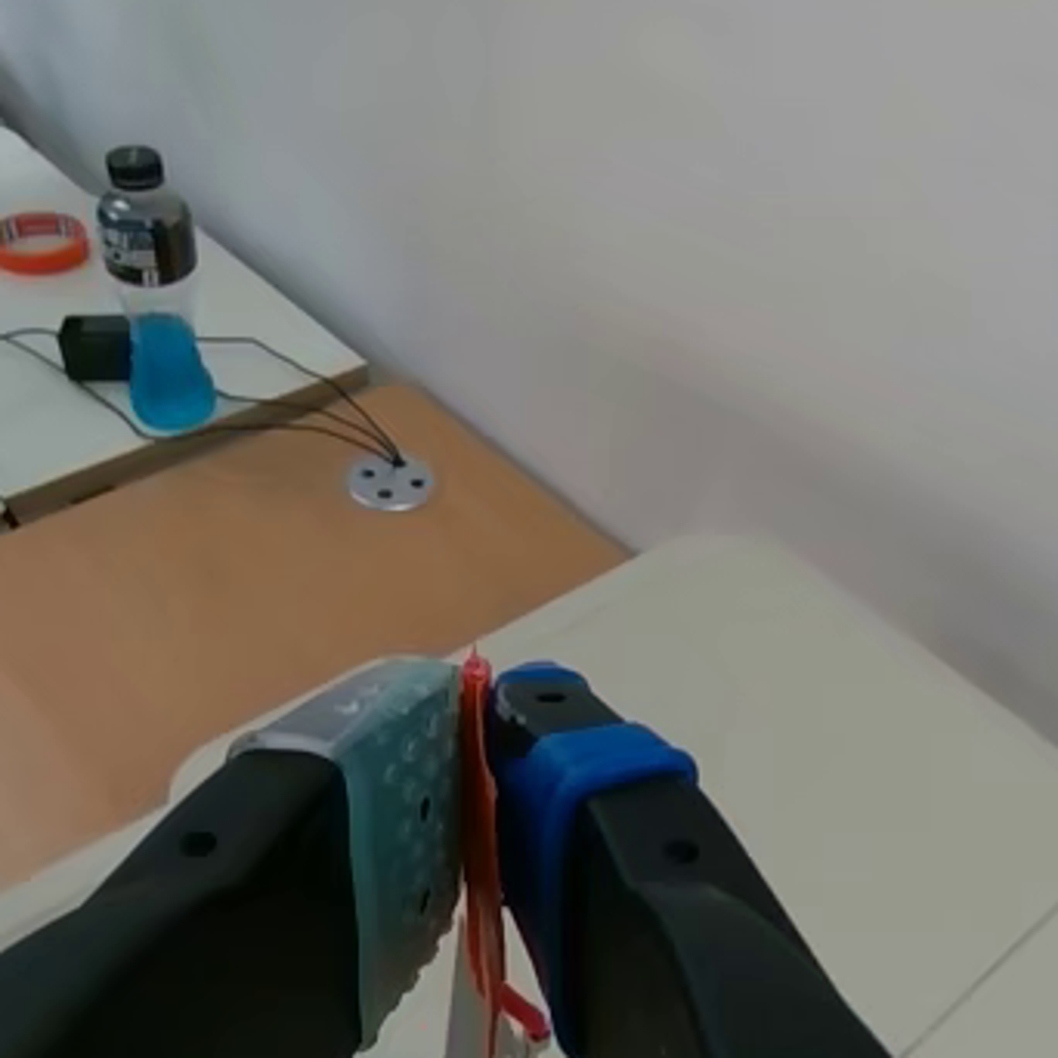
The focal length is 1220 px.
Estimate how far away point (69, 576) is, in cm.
89.4
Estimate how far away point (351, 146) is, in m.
1.000
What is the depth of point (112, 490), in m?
0.970
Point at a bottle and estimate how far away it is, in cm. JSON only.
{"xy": [146, 221], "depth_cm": 88.2}
